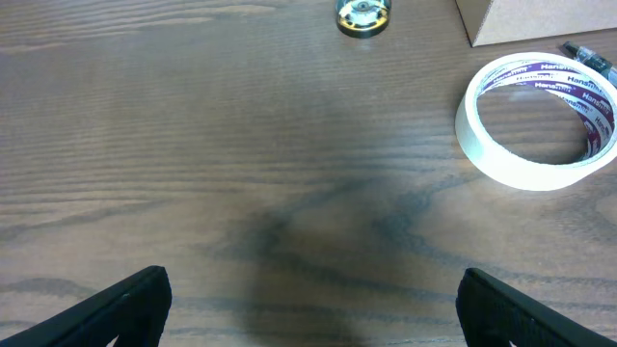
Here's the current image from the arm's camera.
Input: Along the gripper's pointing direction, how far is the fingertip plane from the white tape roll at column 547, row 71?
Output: 0.147 meters.
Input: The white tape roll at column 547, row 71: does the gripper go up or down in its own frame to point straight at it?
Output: Up.
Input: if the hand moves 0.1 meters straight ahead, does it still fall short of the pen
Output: Yes.
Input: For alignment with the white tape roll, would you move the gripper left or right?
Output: Right.
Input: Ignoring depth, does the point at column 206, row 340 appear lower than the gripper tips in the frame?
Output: Yes.
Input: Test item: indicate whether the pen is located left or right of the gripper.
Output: Right.
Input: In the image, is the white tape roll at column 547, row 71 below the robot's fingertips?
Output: No.
